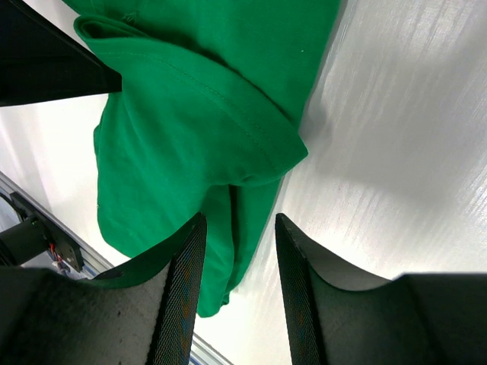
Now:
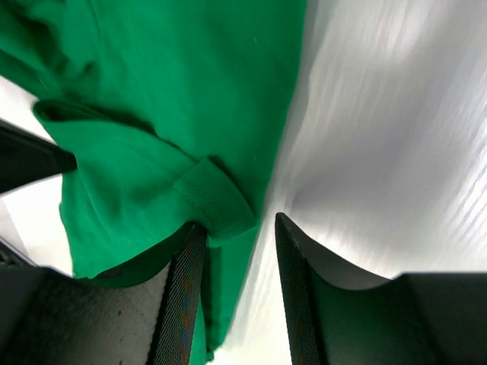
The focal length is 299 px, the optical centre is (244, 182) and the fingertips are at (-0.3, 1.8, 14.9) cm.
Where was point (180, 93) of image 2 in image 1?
out of view
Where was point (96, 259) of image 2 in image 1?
[122, 191]
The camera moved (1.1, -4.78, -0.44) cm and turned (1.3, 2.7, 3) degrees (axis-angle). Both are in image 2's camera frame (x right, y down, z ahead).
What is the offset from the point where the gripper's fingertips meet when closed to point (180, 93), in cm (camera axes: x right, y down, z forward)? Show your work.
In image 1: out of view, so can't triangulate
Depth ≈ 13.5 cm
Right of the camera = (x - centre x) × depth / focal length = (180 - 244) × 13.5 / 299 = -2.9 cm
Down from the camera = (y - centre y) × depth / focal length = (93 - 182) × 13.5 / 299 = -4.0 cm
From the fingertips = (right, down, depth) - fingertips = (-2.9, -4.0, 13.5) - (-0.3, 1.8, 14.9) = (-2.6, -5.8, -1.4) cm
If I closed now, would that point be between the fingertips? no
